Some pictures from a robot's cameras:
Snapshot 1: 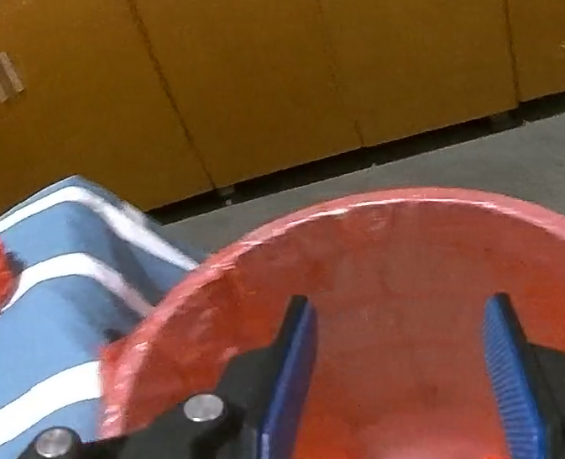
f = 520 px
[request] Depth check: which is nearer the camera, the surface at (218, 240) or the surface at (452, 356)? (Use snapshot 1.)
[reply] the surface at (452, 356)
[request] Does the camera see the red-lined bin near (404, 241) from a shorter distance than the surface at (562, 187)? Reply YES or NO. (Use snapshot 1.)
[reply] YES
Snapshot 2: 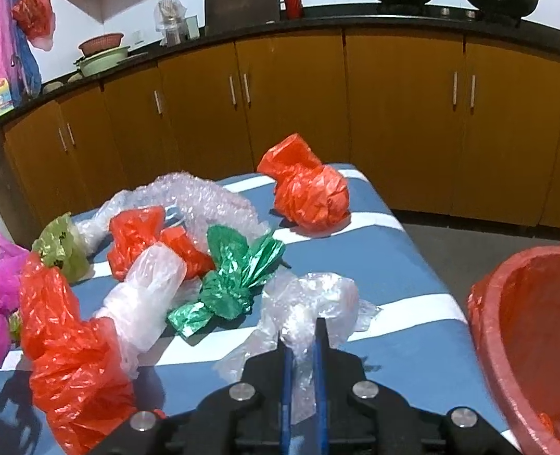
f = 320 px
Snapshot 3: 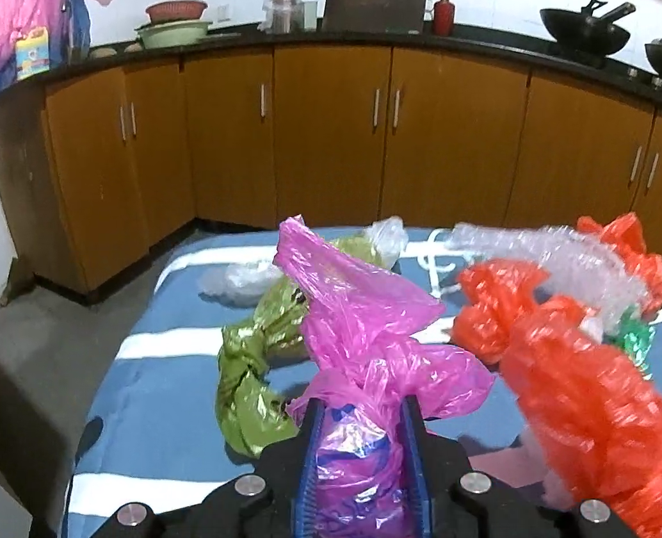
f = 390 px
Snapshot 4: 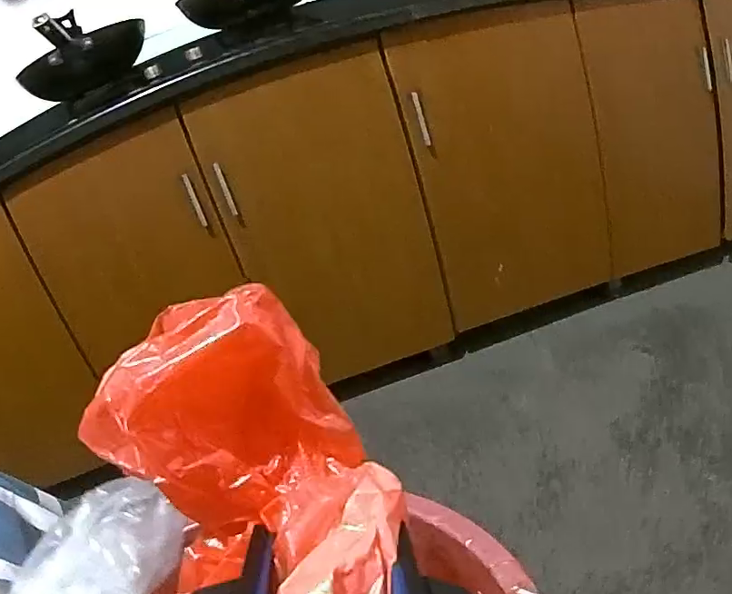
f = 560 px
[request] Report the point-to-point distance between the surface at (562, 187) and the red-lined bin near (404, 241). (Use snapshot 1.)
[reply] approx. 0.776 meters
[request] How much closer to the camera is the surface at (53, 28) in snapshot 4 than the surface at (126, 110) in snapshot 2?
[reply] 0.513 meters
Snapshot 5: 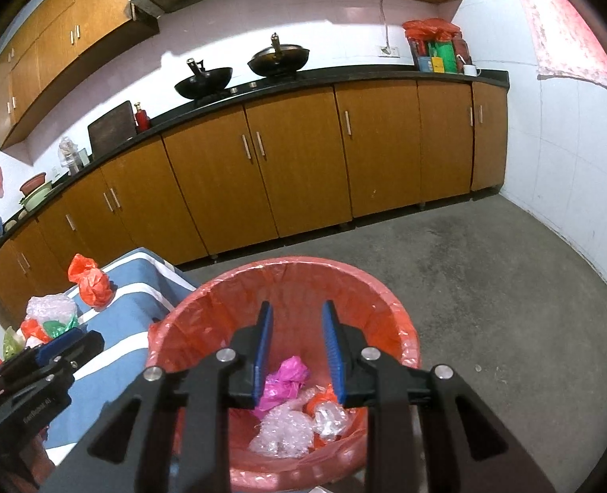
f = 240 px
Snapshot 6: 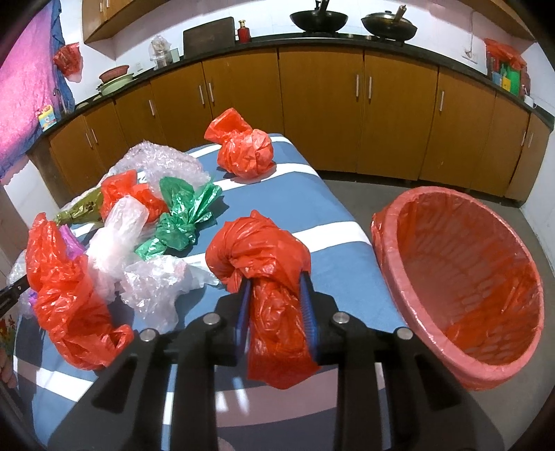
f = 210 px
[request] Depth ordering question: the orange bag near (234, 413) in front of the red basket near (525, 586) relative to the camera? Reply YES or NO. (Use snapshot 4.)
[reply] YES
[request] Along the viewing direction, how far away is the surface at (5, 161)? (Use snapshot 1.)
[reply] approx. 1.233 meters
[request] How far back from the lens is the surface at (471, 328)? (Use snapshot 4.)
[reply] approx. 1.282 meters
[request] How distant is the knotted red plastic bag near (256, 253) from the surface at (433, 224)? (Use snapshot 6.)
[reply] approx. 0.300 meters
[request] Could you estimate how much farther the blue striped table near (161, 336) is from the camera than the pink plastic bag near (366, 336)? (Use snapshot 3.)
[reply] approx. 0.151 meters
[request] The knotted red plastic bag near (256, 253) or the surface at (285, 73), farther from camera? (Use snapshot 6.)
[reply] the surface at (285, 73)
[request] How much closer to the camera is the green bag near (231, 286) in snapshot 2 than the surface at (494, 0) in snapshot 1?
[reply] 0.661 meters
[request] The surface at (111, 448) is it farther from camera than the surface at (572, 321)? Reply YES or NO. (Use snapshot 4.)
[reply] NO
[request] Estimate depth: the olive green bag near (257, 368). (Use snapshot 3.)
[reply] approx. 0.239 meters
